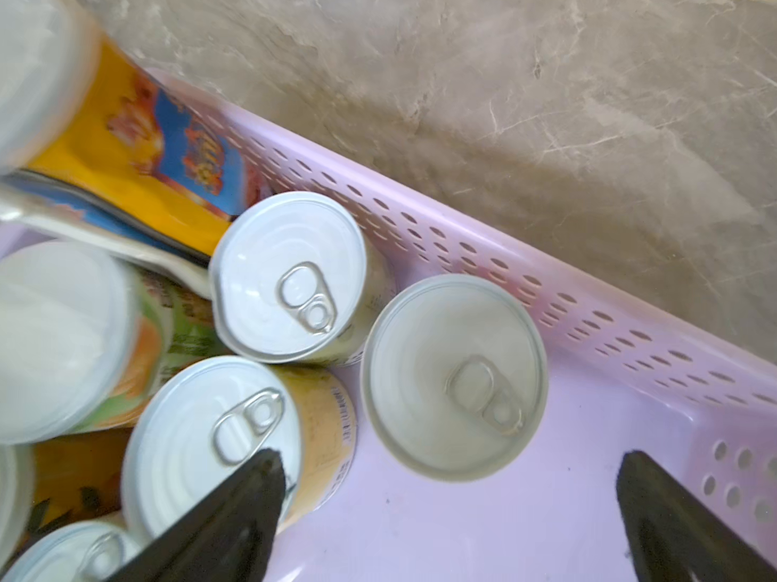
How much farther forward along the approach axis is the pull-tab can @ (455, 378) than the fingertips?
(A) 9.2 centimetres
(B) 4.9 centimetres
B
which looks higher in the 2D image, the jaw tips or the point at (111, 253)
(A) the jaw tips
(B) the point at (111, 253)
B
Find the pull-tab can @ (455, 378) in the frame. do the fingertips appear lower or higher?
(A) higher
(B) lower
B
